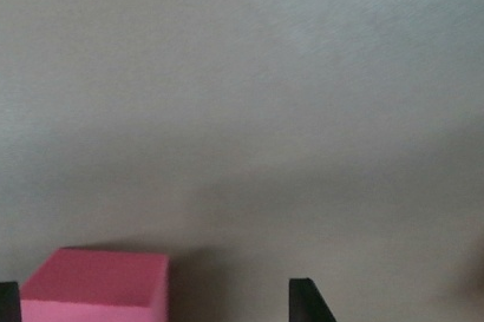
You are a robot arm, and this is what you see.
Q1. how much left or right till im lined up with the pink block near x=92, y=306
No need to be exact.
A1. Left 0.03 m.

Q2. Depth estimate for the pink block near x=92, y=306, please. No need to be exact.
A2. 0.18 m.

